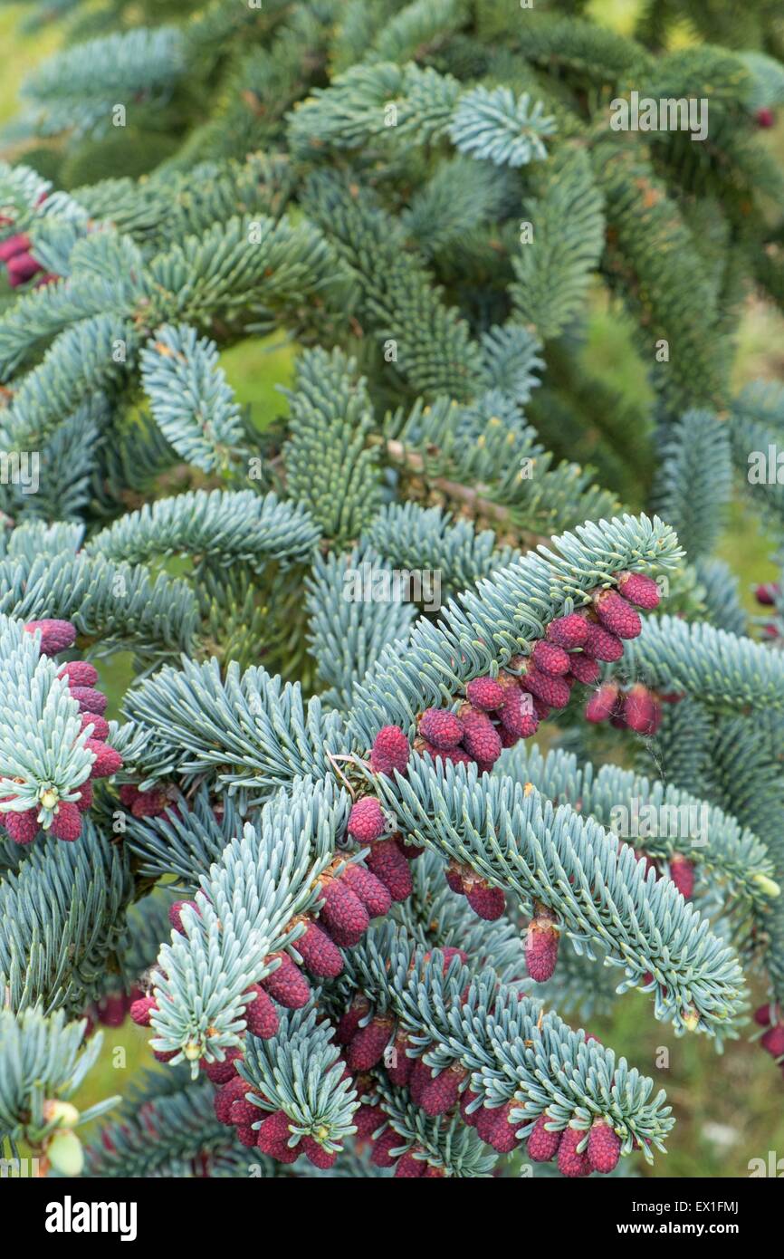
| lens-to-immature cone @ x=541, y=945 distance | 36 cm |
